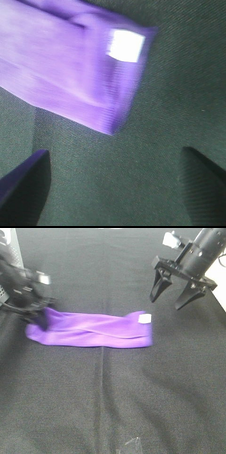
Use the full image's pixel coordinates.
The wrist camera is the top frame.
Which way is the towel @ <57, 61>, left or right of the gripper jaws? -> left
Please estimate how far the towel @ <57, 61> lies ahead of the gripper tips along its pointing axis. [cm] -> 13.1
